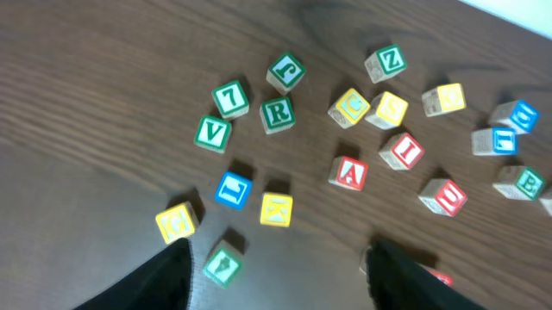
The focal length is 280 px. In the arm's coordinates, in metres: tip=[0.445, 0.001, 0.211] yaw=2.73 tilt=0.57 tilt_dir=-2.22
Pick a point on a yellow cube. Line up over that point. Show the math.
Yellow cube: pixel (277, 207)
Where the gripper would land: (247, 204)
Gap right in the picture ≈ 0.028 m
Gap up in the picture ≈ 0.000 m
Picture right, in the arm's axes = (cos(yaw), sin(yaw)) = (cos(2.73), sin(2.73)) = (-0.916, 0.400)
Picture up, in the arm's axes = (-sin(yaw), cos(yaw)) = (-0.400, -0.916)
Move = gap right × picture right + gap up × picture up = 0.028 × (-0.916, 0.400) + 0.000 × (-0.400, -0.916) = (-0.026, 0.011) m
Target = tip + move = (0.445, 0.001) + (-0.026, 0.011) = (0.419, 0.012) m
Distance to move = √((-0.026)² + 0.011²) = 0.028 m
Lined up already (within 0.02 m)? 0.028 ≥ 0.02, so no
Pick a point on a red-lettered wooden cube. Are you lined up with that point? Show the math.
Red-lettered wooden cube: pixel (443, 197)
Where the gripper would land: (247, 204)
Gap right in the picture ≈ 0.213 m
Gap up in the picture ≈ 0.009 m
Picture right, in the arm's axes = (cos(yaw), sin(yaw)) = (cos(2.73), sin(2.73)) = (-0.916, 0.400)
Picture up, in the arm's axes = (-sin(yaw), cos(yaw)) = (-0.400, -0.916)
Move = gap right × picture right + gap up × picture up = 0.213 × (-0.916, 0.400) + 0.009 × (-0.400, -0.916) = (-0.199, 0.077) m
Target = tip + move = (0.445, 0.001) + (-0.199, 0.077) = (0.246, 0.078) m
Distance to move = √((-0.199)² + 0.077²) = 0.213 m
Lined up (within 0.02 m)? 0.213 ≥ 0.02, so no
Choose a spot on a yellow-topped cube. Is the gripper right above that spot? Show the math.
Yellow-topped cube: pixel (385, 116)
Where the gripper would land: (247, 204)
Gap right in the picture ≈ 0.147 m
Gap up in the picture ≈ 0.097 m
Picture right, in the arm's axes = (cos(yaw), sin(yaw)) = (cos(2.73), sin(2.73)) = (-0.916, 0.400)
Picture up, in the arm's axes = (-sin(yaw), cos(yaw)) = (-0.400, -0.916)
Move = gap right × picture right + gap up × picture up = 0.147 × (-0.916, 0.400) + 0.097 × (-0.400, -0.916) = (-0.173, -0.030) m
Target = tip + move = (0.445, 0.001) + (-0.173, -0.030) = (0.272, -0.029) m
Distance to move = √((-0.173)² + (-0.030)²) = 0.176 m
Lined up (within 0.02 m)? 0.176 ≥ 0.02, so no
